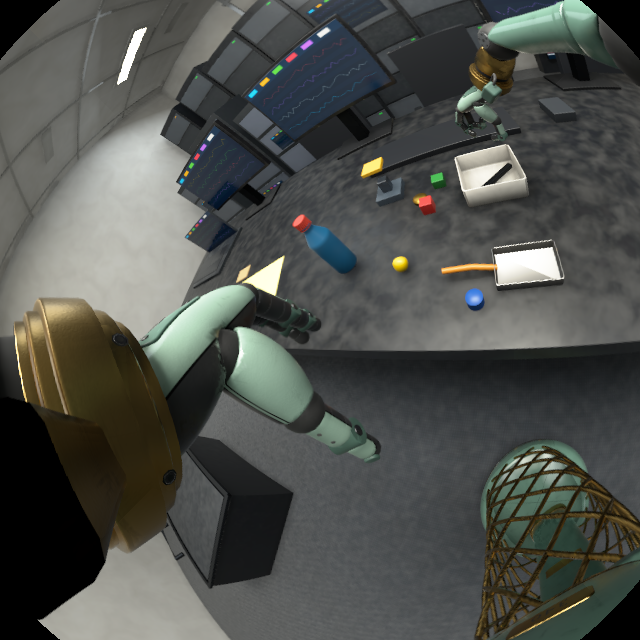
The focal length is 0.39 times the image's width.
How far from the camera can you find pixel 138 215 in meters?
2.49

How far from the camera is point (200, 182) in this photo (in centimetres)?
113.0

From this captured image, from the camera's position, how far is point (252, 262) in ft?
3.16

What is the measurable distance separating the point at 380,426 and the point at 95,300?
3234mm

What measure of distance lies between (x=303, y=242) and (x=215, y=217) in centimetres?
77.5

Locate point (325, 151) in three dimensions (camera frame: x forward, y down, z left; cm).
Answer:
(138.2, -111.3, -3.6)

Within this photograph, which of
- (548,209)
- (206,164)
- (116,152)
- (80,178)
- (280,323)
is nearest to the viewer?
(280,323)

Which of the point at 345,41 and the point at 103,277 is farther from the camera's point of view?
the point at 103,277

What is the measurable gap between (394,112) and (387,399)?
2.68 meters

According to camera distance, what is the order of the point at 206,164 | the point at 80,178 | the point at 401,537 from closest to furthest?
the point at 401,537
the point at 206,164
the point at 80,178

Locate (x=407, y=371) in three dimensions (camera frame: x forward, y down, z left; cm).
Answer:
(111.7, 24.5, -41.7)

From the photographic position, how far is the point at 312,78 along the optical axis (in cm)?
57.0

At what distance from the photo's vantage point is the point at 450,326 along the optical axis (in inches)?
13.29

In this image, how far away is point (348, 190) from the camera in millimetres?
706

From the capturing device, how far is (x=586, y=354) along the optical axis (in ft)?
0.65

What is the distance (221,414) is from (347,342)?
2.05 metres

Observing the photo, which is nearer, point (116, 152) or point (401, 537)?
point (401, 537)

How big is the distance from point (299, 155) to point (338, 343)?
6.130ft

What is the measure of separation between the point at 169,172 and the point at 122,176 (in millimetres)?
740

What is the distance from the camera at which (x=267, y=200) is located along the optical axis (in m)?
1.21

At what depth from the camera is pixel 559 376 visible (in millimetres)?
622

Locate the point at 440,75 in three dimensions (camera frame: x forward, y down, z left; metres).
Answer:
(0.732, -1.279, -0.630)
